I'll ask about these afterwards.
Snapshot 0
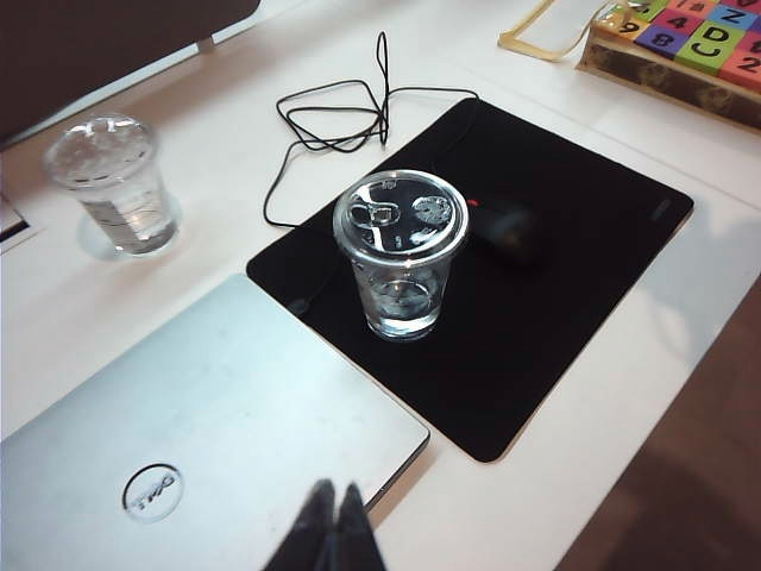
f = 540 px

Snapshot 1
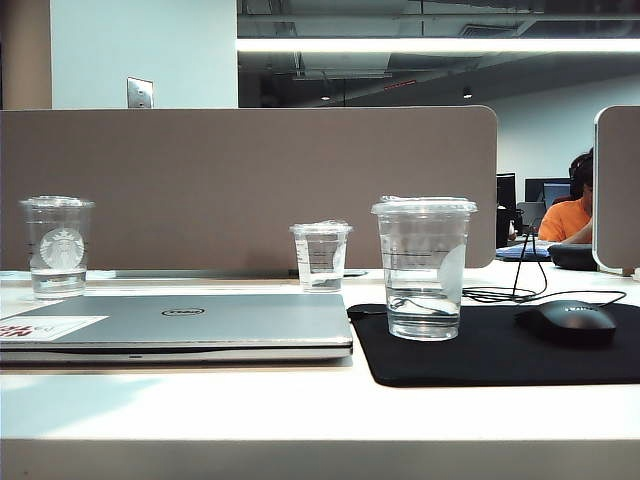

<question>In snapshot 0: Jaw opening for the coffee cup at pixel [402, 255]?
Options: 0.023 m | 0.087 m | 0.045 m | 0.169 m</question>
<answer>0.087 m</answer>
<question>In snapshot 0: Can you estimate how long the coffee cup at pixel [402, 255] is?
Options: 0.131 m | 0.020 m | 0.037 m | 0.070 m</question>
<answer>0.131 m</answer>
